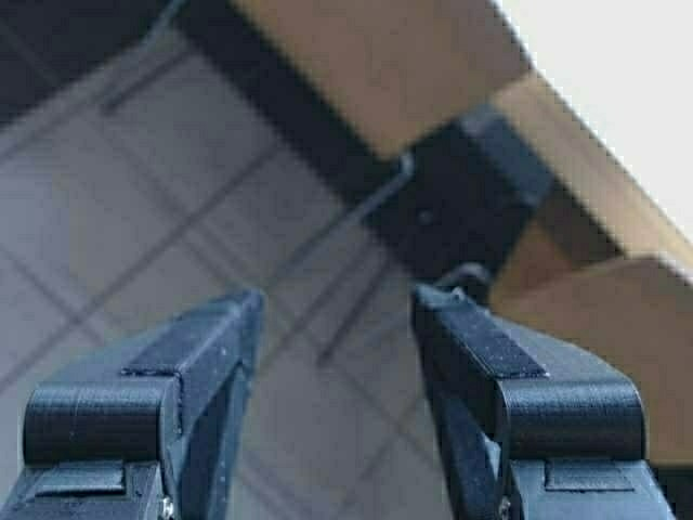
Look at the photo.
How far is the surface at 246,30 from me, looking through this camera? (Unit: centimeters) Its depth is about 149.4 cm.
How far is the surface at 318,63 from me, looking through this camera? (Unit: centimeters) Its depth is about 89.9 cm.
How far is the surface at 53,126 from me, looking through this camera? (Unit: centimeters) Its depth is about 127.0 cm.
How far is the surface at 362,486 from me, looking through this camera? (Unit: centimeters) Its depth is about 133.3 cm.
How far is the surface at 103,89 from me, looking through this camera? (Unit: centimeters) Its depth is about 132.6 cm.
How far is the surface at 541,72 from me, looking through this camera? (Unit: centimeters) Its depth is about 77.7 cm.
